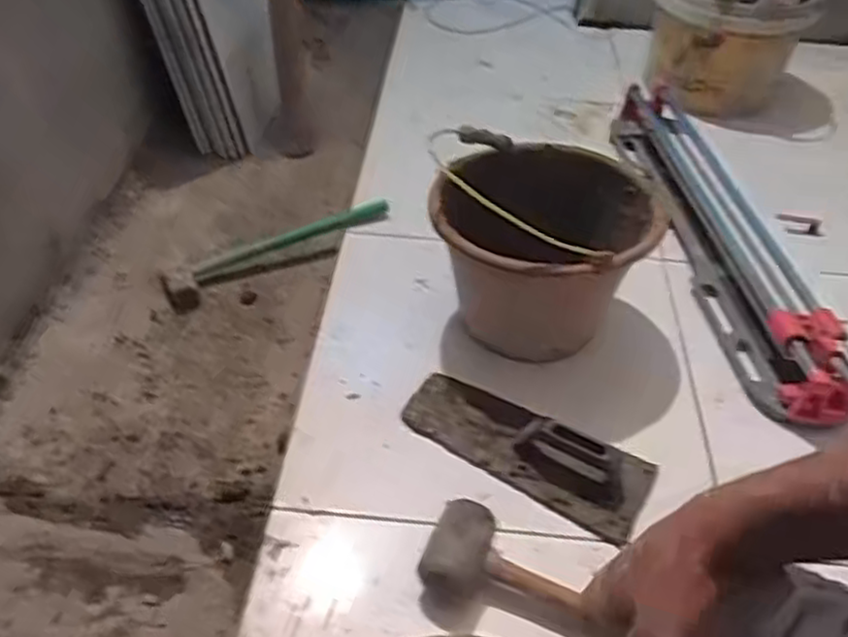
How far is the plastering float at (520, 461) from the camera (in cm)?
85.2
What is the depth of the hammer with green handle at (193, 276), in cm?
114.5
